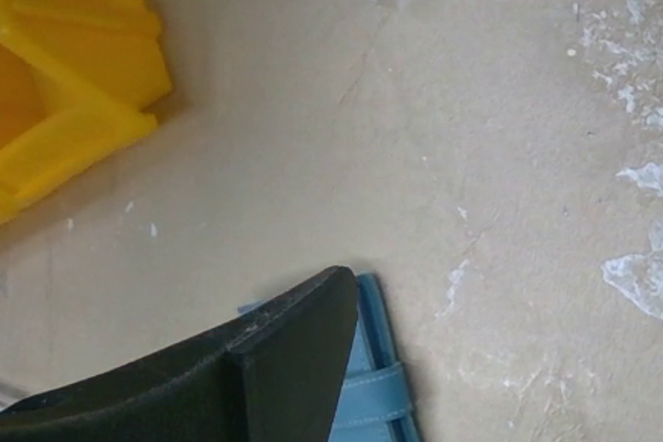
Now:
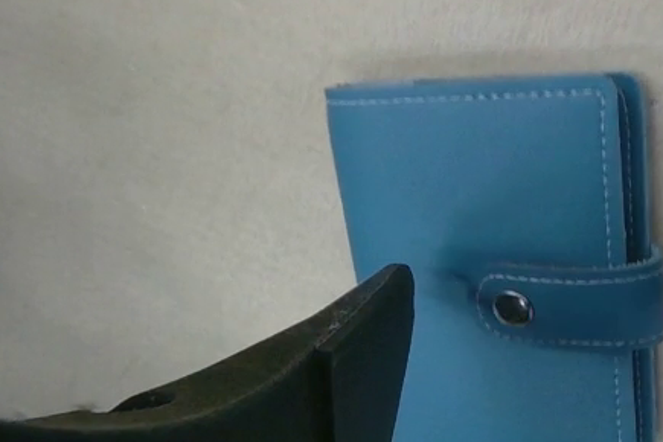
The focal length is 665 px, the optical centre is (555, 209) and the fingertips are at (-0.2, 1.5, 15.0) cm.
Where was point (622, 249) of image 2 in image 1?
[372, 361]
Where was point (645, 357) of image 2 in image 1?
[408, 429]
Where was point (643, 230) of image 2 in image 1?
[389, 352]
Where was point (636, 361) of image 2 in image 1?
[397, 429]
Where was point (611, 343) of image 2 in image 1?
[378, 418]
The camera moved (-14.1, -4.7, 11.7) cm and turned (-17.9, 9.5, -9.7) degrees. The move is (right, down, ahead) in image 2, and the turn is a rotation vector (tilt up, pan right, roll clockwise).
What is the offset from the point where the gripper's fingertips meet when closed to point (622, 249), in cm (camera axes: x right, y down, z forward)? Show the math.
Same point in image 1: (372, 361)
Lens distortion: small
Corrected for the turn = (372, 361) rotated by (17.9, -9.5, 9.7) degrees = (243, 110)
Disparity in x = 243 - 622 = -379 px
Pixels from centre = 243 - 555 = -312 px
Depth = (focal length * move right - pixels from centre * move ahead) / disparity = (665 * (-14.1) - (-312) * 11.7) / (-379) = (-9376.5 - (-3650.4)) / (-379) = -5726.1 / (-379) = 15.1 cm
Right of the camera = (x - centre x) * depth / focal length = (622 - 555) * 15.1 / 665 = 1.5 cm
Down from the camera = (y - centre y) * depth / focal length = (249 - 209) * 15.1 / 665 = 0.9 cm
From the fingertips = (right, down, depth) - fingertips = (1.5, 0.9, 15.1) - (-0.2, 1.5, 15.0) = (1.7, -0.6, 0.1) cm
Between the fingers? maybe
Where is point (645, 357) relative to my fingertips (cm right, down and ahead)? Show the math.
Same point in image 1: (408, 429)
Lens distortion: small
Corrected for the turn = (408, 429) rotated by (17.9, -9.5, 9.7) degrees = (278, 183)
Disparity in x = 278 - 645 = -367 px
Pixels from centre = 278 - 555 = -277 px
Depth = (focal length * move right - pixels from centre * move ahead) / disparity = (665 * (-14.1) - (-277) * 11.7) / (-367) = (-9376.5 - (-3240.9)) / (-367) = -6135.6 / (-367) = 16.7 cm
Right of the camera = (x - centre x) * depth / focal length = (645 - 555) * 16.7 / 665 = 2.3 cm
Down from the camera = (y - centre y) * depth / focal length = (357 - 209) * 16.7 / 665 = 3.7 cm
From the fingertips = (right, down, depth) - fingertips = (2.3, 3.7, 16.7) - (-0.2, 1.5, 15.0) = (2.5, 2.2, 1.7) cm
Between the fingers? no
